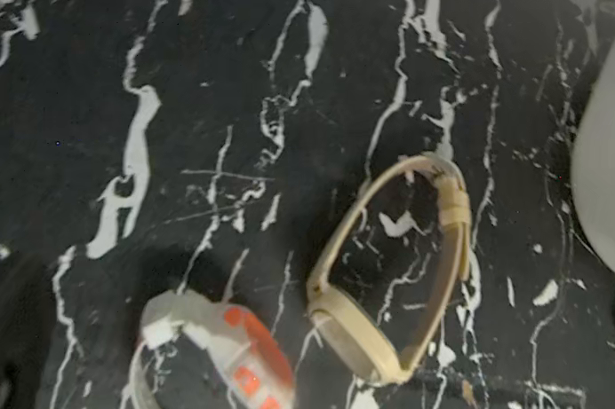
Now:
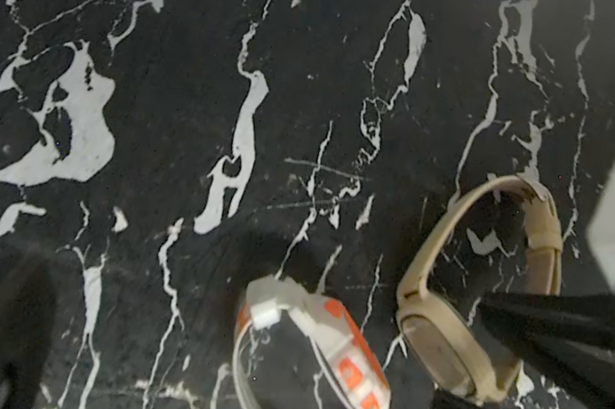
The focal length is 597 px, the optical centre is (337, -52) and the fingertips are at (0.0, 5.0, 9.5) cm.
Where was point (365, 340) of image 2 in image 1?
[273, 340]
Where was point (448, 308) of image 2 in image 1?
[350, 298]
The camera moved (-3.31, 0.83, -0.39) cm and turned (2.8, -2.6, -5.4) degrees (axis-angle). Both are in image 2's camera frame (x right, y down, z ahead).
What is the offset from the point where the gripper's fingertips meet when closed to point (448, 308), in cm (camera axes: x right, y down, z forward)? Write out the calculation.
In image 1: (350, 298)
Lens distortion: small
With the camera's turn undone = (350, 298) rotated by (-2.8, 2.6, 5.4) degrees = (342, 340)
Shift in x = 342 - 448 = -106 px
Pixels from centre = 342 - 337 = 5 px
Depth = (focal length * move right - pixels from centre * move ahead) / shift = (597 * (-3.31) - 5 * (-0.39)) / (-106) = (-1976.07 - (-1.95)) / (-106) = -1974.12 / (-106) = 18.6 cm
Right of the camera: about 3.5 cm
Down from the camera: about 10.5 cm
From the fingertips = (right, down, depth) - fingertips = (3.5, 10.5, 18.6) - (0.0, 5.0, 9.5) = (3.5, 5.5, 9.1) cm
Between the fingers? no
